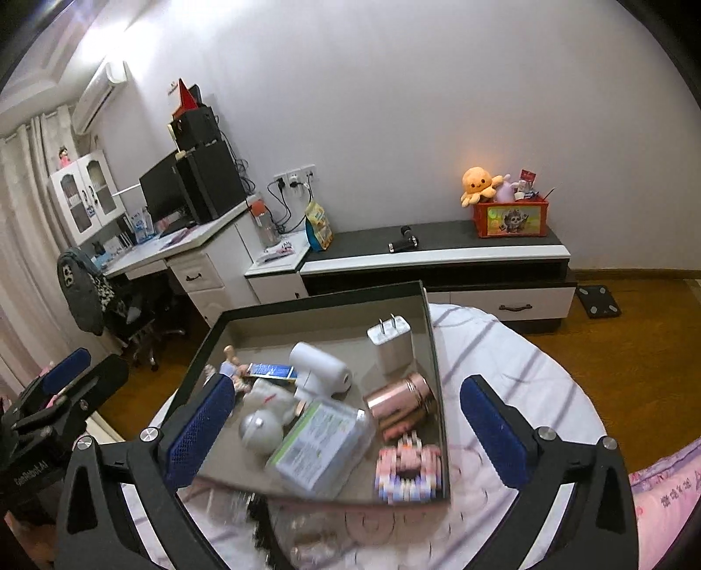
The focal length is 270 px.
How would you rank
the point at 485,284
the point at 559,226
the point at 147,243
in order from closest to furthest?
the point at 485,284 < the point at 559,226 < the point at 147,243

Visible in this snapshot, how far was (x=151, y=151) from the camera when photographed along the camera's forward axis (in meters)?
1.340

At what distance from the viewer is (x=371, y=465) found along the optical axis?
0.193m

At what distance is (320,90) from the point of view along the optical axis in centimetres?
101.4

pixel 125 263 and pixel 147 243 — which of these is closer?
pixel 125 263

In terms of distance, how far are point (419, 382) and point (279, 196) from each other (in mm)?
1376

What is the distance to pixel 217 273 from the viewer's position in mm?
1099

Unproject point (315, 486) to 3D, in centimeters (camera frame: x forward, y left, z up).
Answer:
(16.3, 2.6, -15.2)

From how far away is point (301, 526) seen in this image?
0.157 m

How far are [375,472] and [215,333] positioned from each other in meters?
0.272

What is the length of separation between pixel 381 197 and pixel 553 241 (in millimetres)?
841

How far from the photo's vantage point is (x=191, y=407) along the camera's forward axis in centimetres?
7.6

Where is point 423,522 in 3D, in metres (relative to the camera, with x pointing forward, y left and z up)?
(0.142, -0.058, -0.182)

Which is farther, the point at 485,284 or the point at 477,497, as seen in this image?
the point at 485,284

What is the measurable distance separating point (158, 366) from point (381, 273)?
1674 mm

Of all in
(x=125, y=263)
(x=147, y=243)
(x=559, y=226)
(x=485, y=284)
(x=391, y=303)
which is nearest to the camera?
(x=391, y=303)

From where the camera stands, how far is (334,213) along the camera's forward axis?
1.391 metres

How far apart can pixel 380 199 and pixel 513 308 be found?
2.652 feet

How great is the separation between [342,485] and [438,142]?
1261mm

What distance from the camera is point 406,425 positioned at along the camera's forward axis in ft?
0.650

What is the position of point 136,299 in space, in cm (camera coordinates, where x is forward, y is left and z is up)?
(142.4, 146.6, -7.6)

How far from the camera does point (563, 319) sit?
103.0 cm

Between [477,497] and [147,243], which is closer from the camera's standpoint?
[477,497]
